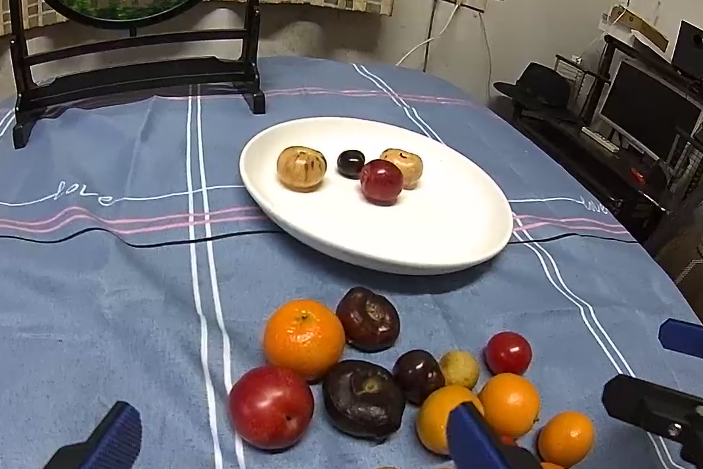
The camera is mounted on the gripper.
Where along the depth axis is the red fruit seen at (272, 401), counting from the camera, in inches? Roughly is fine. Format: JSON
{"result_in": 7}
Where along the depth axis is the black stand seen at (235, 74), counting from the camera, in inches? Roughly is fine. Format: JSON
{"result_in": 21}
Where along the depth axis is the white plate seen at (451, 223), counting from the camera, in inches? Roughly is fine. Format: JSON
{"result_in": 14}
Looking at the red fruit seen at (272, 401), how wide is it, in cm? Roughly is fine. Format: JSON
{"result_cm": 4}
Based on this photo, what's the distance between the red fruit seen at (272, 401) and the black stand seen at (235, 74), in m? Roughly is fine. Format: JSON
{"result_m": 0.51}
